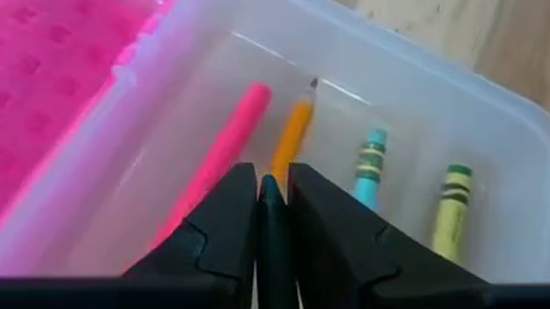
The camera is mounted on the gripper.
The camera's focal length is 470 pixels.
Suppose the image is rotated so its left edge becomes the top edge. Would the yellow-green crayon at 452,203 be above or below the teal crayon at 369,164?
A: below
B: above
A: below
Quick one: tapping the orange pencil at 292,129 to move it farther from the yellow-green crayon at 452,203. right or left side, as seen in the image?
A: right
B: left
A: right
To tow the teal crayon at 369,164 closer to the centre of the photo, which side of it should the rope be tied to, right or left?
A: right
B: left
B: left
